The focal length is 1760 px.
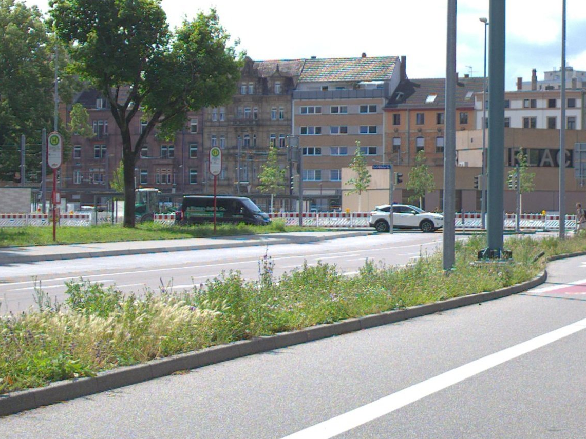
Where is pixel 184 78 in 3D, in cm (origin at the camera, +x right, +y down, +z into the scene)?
(-462, -596, 7477)

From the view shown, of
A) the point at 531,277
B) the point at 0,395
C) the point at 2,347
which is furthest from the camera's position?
the point at 531,277

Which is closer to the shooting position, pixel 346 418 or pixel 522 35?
pixel 346 418

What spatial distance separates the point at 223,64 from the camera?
2991 inches

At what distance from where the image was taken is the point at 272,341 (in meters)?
15.8

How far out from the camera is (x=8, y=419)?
35.6ft

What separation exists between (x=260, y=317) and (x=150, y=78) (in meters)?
58.8

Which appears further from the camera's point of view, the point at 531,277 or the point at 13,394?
the point at 531,277

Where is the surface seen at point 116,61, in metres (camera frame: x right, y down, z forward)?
(-7.36, -6.56, 73.83)

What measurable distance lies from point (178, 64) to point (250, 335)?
59.9 metres

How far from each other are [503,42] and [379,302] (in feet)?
49.1

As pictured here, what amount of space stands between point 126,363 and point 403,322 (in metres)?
7.08

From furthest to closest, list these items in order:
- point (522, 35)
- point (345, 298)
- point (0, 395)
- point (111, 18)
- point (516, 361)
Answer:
point (111, 18) > point (522, 35) > point (345, 298) > point (516, 361) > point (0, 395)

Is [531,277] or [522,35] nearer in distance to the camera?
[531,277]

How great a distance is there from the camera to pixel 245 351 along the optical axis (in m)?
15.1

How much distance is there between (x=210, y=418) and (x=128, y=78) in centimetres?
6497

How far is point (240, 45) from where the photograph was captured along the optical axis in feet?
253

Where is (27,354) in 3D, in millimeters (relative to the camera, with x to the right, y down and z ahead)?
(-1853, 935, 12371)

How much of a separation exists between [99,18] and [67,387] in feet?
210

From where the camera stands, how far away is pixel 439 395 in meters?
12.9

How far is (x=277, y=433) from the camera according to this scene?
34.8 feet

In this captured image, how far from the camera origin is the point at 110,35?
72.7 metres

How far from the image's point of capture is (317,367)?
14.5 metres
